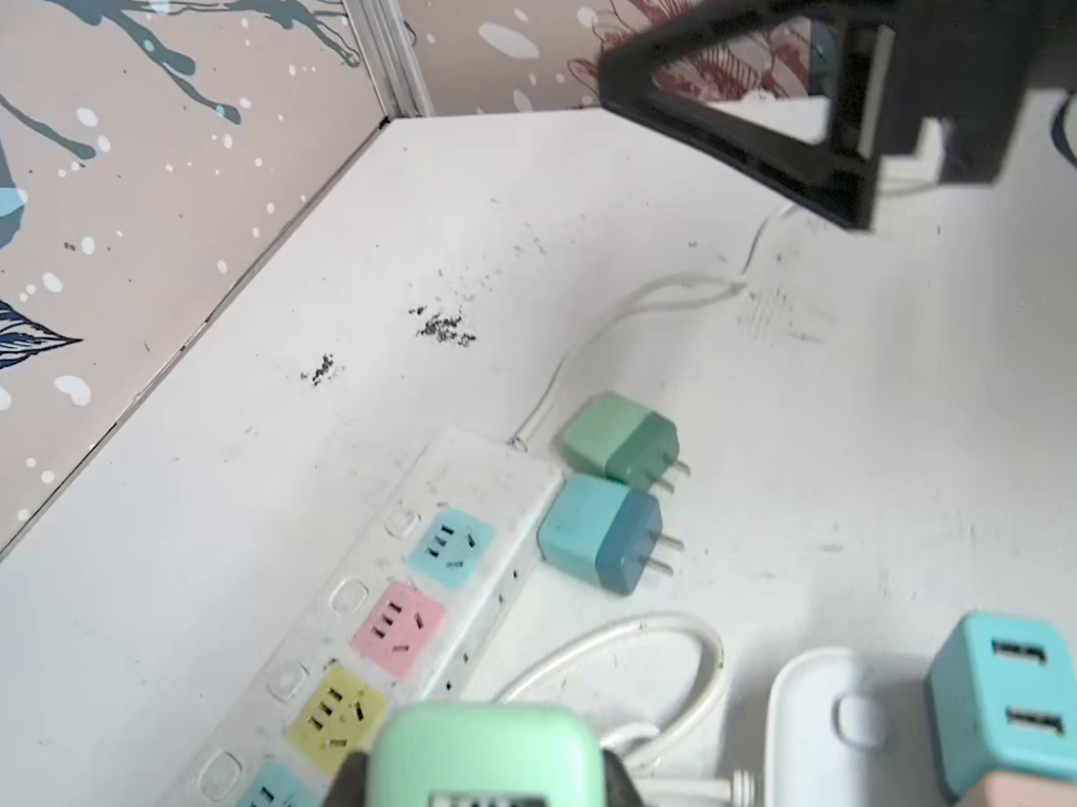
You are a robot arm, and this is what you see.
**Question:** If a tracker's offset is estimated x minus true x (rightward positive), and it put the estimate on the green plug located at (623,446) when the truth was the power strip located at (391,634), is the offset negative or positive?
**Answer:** positive

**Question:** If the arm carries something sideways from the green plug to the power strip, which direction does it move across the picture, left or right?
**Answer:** left

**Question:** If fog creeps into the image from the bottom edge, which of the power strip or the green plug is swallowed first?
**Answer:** the power strip

